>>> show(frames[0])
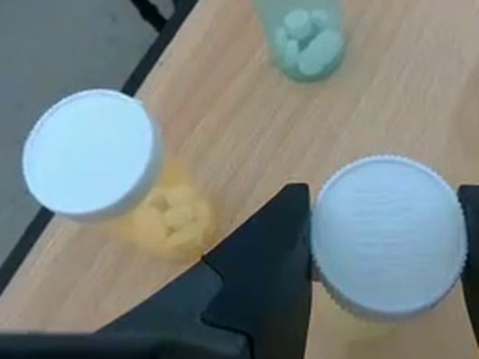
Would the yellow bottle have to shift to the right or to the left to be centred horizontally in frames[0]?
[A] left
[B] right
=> B
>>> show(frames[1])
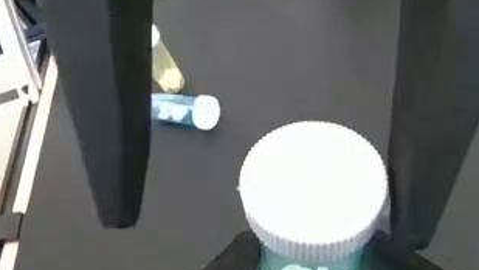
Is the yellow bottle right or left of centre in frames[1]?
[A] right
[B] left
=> B
